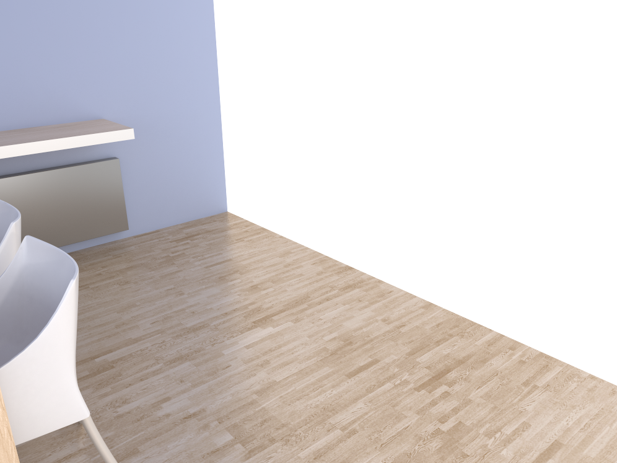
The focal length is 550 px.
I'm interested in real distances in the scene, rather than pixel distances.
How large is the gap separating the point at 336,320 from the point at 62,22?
2.36m

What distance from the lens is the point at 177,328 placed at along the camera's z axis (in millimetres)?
2737

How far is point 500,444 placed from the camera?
197 cm

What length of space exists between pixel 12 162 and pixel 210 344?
5.72 ft

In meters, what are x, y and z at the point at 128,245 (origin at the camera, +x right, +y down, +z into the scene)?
(-1.23, 0.09, 3.76)

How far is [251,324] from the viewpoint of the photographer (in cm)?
276

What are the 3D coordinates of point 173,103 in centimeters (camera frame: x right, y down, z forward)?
(-95, -90, 384)

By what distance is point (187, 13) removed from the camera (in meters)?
3.73

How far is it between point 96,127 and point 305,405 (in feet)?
6.86

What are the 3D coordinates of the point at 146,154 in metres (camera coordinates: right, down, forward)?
(-1.12, -0.54, 3.81)

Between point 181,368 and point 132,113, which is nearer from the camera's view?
point 181,368

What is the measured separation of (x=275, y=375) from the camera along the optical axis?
7.76 feet

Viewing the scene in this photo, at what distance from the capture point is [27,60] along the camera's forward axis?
10.4 ft

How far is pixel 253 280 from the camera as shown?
3.23 metres

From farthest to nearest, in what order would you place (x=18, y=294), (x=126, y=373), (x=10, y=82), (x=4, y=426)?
1. (x=10, y=82)
2. (x=126, y=373)
3. (x=18, y=294)
4. (x=4, y=426)

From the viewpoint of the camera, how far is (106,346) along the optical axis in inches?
102

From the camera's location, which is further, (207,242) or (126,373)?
(207,242)

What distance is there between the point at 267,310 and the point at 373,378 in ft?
2.52

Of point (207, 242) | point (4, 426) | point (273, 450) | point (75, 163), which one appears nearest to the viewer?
point (4, 426)

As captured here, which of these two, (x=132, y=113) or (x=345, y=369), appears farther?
(x=132, y=113)

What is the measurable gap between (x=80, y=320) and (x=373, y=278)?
1.62 meters

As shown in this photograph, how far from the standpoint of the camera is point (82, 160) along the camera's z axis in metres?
3.54

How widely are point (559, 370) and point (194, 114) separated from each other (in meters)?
2.88
